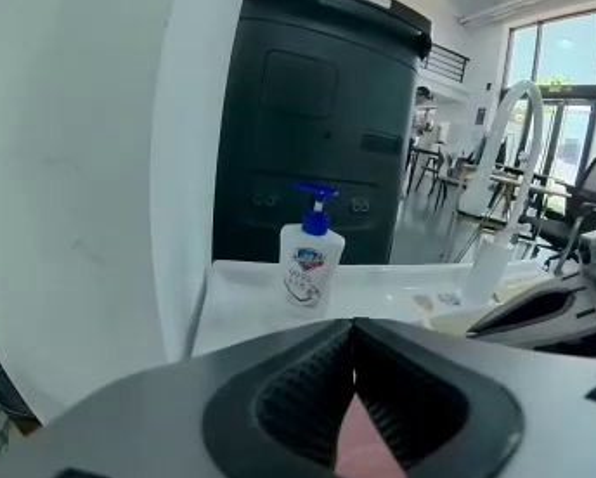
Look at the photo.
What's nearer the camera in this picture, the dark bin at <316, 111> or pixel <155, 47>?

Pixel <155, 47>

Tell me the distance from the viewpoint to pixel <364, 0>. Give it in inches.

14.2 in

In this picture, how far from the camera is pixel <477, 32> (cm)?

412.7 cm

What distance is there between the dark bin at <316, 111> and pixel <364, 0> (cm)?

25.0 cm

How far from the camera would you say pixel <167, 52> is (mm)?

120 mm

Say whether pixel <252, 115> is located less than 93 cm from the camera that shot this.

Yes

